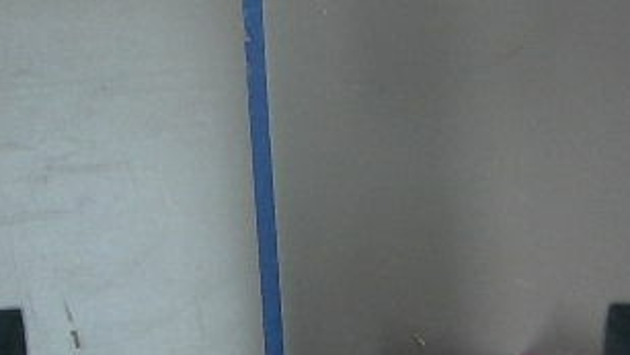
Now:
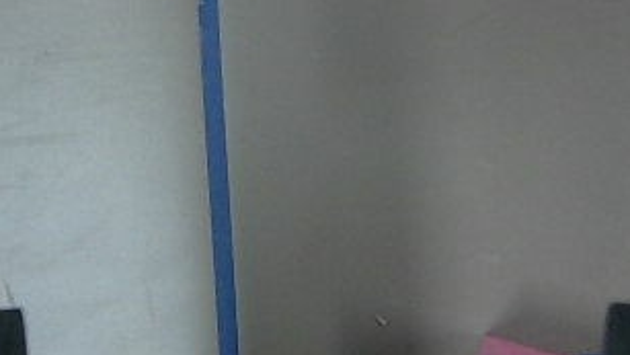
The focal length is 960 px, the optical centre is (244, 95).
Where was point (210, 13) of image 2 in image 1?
[257, 49]
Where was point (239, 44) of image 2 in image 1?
[284, 77]
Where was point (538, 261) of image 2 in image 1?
[570, 285]
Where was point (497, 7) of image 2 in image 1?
[529, 42]
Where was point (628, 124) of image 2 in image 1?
out of view
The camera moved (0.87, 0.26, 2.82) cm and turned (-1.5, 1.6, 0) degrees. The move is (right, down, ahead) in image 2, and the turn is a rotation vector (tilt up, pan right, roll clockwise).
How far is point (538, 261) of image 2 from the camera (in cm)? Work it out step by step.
Match in image 1: (570, 285)
Lens distortion: small
With the camera's turn undone = (570, 285) rotated by (1.5, -1.6, 0) degrees = (539, 257)
Shift in y = 257 − 261 = -4 px, too small to triangulate
Depth ≈ 47.1 cm
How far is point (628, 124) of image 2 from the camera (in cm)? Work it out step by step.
Match in image 1: out of view, so can't triangulate
Depth ≈ 46.5 cm
